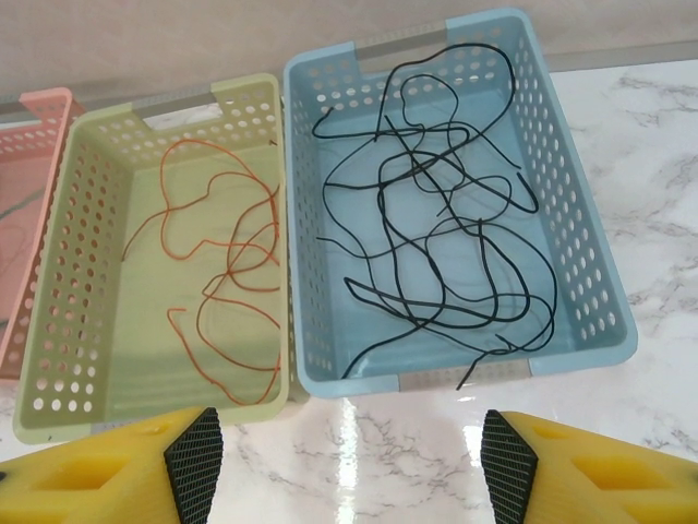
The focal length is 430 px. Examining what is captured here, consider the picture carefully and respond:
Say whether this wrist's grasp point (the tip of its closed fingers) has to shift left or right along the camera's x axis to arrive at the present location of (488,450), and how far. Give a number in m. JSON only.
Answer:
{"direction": "right", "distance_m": 0.028}

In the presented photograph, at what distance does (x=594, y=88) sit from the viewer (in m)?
0.408

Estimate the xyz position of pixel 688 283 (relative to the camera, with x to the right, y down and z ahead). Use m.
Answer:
(0.265, 0.014, 0.333)

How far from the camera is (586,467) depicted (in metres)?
0.070

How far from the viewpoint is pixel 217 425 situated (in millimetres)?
93

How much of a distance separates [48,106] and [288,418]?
398mm

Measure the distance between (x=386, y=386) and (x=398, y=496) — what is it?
10.9 cm

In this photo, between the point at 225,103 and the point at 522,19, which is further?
the point at 225,103

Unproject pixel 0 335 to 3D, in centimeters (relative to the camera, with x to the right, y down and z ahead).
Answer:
(-35.2, 7.1, 43.1)

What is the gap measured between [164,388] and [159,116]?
257 millimetres

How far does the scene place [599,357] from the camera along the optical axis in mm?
252

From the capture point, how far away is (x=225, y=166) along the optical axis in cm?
45.4

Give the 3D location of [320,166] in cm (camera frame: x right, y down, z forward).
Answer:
(-2.9, -9.9, 43.0)

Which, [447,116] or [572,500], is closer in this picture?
[572,500]

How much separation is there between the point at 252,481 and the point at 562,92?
1.473 ft

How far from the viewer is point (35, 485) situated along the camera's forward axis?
0.062 meters

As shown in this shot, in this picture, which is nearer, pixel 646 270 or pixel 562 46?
pixel 646 270

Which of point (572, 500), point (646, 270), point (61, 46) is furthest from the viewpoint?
point (61, 46)

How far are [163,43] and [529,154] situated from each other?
0.396m

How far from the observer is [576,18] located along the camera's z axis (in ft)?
1.342

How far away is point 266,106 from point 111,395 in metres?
0.303

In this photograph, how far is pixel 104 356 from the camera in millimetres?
393

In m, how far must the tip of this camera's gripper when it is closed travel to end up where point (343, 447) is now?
0.268

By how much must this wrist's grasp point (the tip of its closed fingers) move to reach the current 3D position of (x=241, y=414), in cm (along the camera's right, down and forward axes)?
(-7.0, 6.1, 18.5)

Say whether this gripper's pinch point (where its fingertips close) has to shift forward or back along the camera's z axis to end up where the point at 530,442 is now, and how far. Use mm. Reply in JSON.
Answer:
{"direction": "back", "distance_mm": 21}

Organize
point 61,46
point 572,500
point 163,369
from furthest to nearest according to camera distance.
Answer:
point 61,46
point 163,369
point 572,500

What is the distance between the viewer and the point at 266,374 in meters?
0.367
